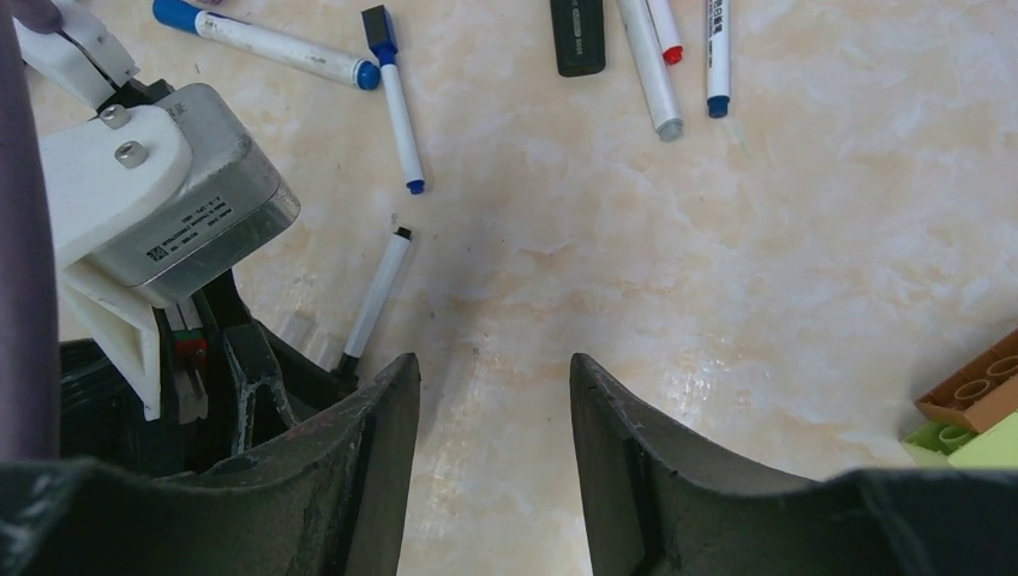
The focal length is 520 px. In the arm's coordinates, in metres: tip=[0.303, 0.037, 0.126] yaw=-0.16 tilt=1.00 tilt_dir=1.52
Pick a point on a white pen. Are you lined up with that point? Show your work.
White pen: pixel (379, 30)
Where the gripper would land, going straight down: (536, 360)
Offset right in the picture ~ -0.081 m
Offset up in the picture ~ 0.173 m
Picture right, in the arm's axes = (cos(yaw), sin(yaw)) = (cos(-0.16), sin(-0.16)) = (0.987, -0.159)
Picture up, in the arm's axes = (-sin(yaw), cos(yaw)) = (0.159, 0.987)
Move = offset right * picture right + offset up * picture up = -0.081 * (0.987, -0.159) + 0.173 * (0.159, 0.987) = (-0.052, 0.184) m
Goal = tip + move = (0.303, 0.037) + (-0.052, 0.184) = (0.251, 0.221) m
Distance to move = sqrt((-0.052)**2 + 0.184**2) = 0.191 m
Lined up (within 0.02 m)? 0.191 >= 0.02, so no
